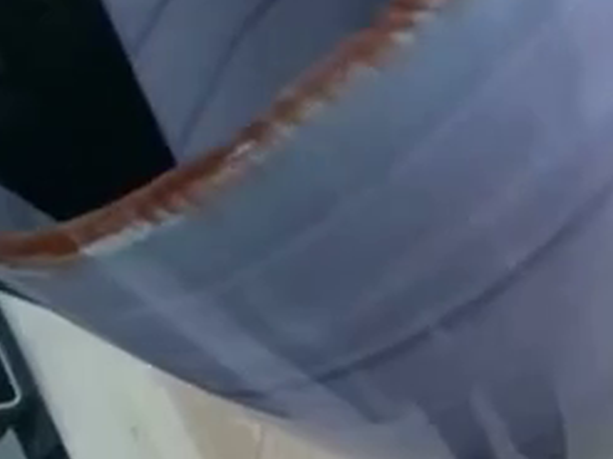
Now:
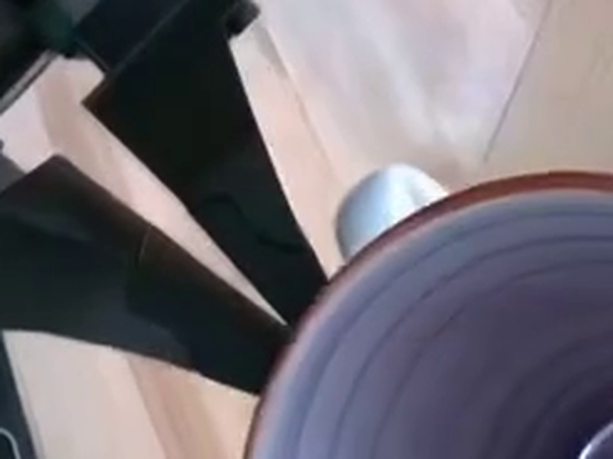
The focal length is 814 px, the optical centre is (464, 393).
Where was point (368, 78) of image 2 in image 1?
out of view
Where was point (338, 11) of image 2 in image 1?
out of view
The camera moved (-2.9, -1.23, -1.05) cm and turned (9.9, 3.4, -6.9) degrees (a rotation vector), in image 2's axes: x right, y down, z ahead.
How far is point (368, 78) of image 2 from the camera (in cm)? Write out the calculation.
In image 1: out of view, so can't triangulate
Depth by eye ≈ 30.3 cm
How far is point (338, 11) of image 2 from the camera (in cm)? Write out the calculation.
In image 1: out of view, so can't triangulate
Depth by eye ≈ 31.4 cm
